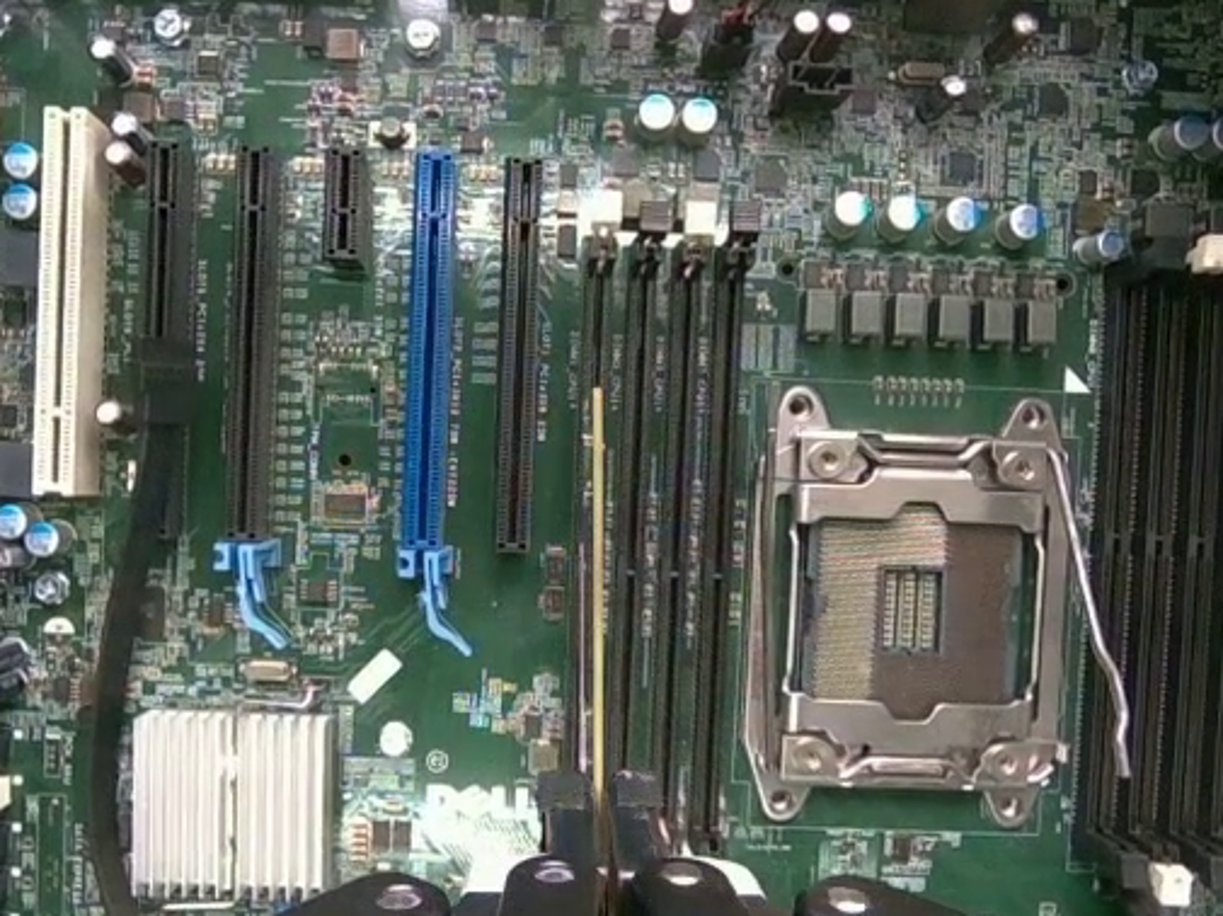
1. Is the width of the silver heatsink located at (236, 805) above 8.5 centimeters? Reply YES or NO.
NO
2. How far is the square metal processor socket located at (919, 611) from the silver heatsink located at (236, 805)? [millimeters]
approx. 167 millimeters
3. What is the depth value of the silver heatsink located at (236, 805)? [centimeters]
approx. 22.1 centimeters
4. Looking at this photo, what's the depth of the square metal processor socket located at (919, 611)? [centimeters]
approx. 22.6 centimeters
